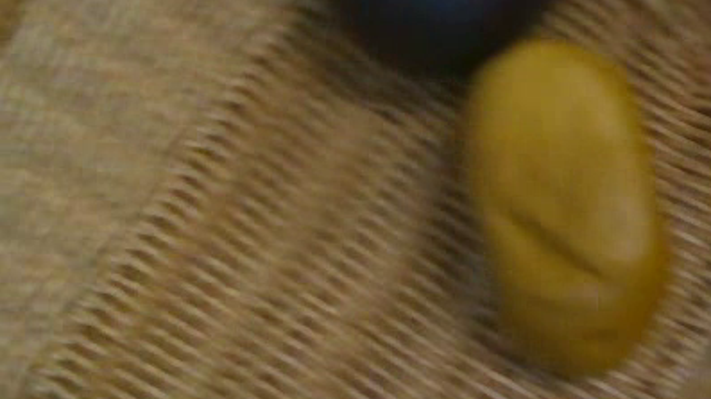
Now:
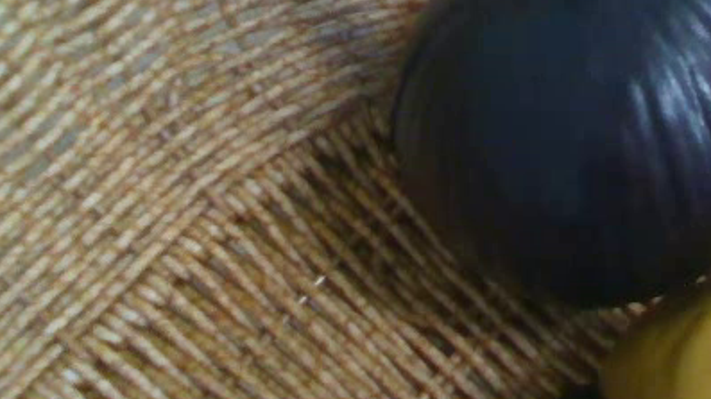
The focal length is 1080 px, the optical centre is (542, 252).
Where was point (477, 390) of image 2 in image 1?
[422, 147]
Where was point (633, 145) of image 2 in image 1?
out of view
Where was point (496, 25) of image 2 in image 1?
out of view
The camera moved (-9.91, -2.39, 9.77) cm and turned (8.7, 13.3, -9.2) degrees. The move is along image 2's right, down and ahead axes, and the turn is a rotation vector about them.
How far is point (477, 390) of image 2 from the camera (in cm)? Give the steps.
Same point in image 1: (422, 147)
Lens distortion: small
Corrected for the turn = (422, 147) rotated by (-8.7, -13.3, 9.2) degrees = (165, 271)
Shift in x = 165 − 477 = -312 px
Pixels from centre = 165 − 542 = -377 px
Depth = (focal length × move right − pixels from centre × move ahead) ÷ shift = (1080 × (-9.91) − (-377) × 9.77) ÷ (-312) = (-10702.8 − (-3683.29)) ÷ (-312) = -7019.51 ÷ (-312) = 22.5 cm
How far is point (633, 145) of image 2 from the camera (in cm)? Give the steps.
Same point in image 1: out of view, so can't triangulate
Depth by eye ≈ 17.6 cm
